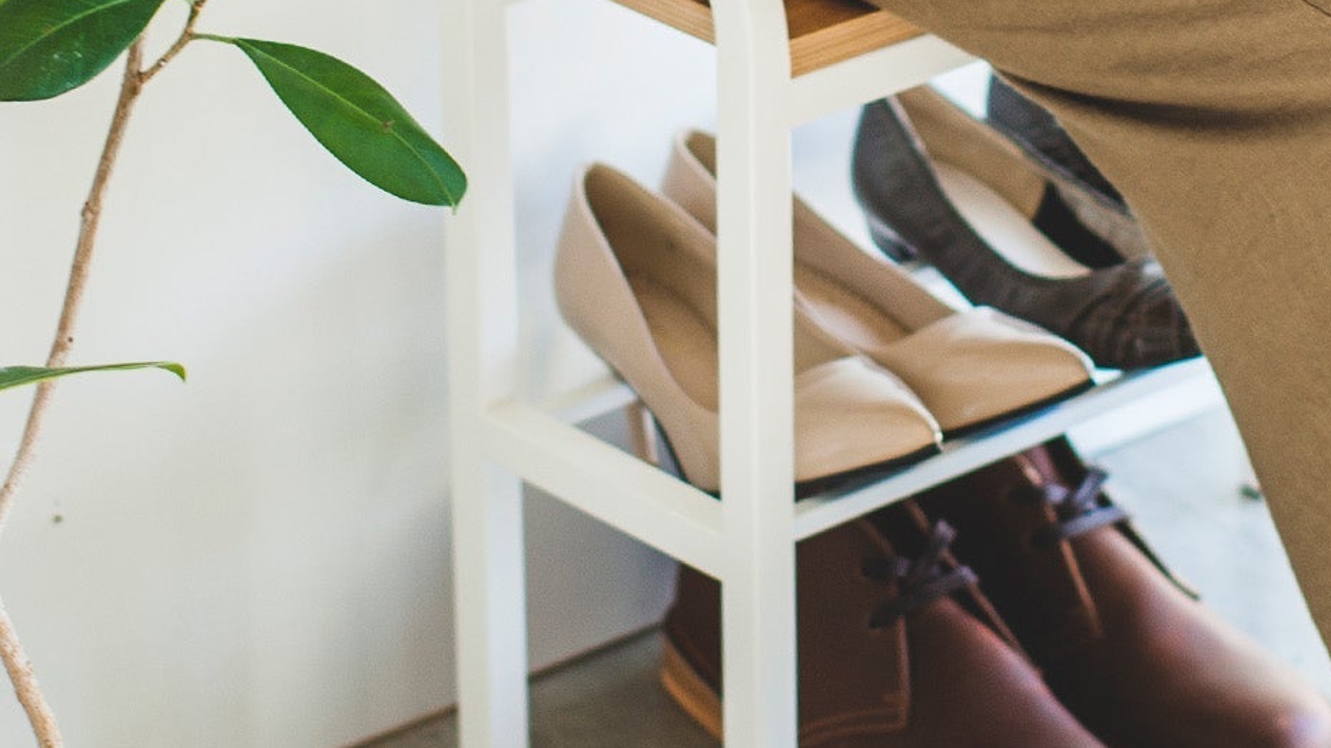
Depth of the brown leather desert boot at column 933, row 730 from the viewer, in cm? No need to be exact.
200 cm from the camera.
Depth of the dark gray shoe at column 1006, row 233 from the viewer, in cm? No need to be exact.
211 cm from the camera.
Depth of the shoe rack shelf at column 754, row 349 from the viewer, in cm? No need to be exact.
182 cm from the camera.
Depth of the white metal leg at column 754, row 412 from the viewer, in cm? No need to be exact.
183 cm from the camera.
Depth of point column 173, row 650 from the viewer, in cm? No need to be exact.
203 cm from the camera.
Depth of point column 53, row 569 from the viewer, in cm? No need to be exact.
197 cm from the camera.
